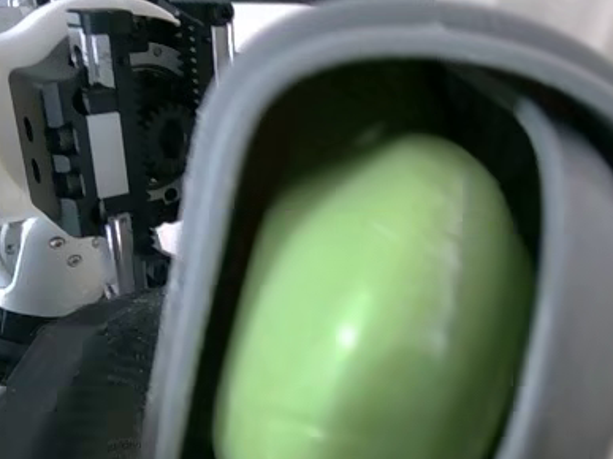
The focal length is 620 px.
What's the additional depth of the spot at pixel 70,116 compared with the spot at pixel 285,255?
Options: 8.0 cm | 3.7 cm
8.0 cm
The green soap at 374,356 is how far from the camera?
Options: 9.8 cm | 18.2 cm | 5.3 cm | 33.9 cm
5.3 cm
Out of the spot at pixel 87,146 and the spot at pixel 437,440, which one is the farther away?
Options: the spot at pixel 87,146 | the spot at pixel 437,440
the spot at pixel 87,146
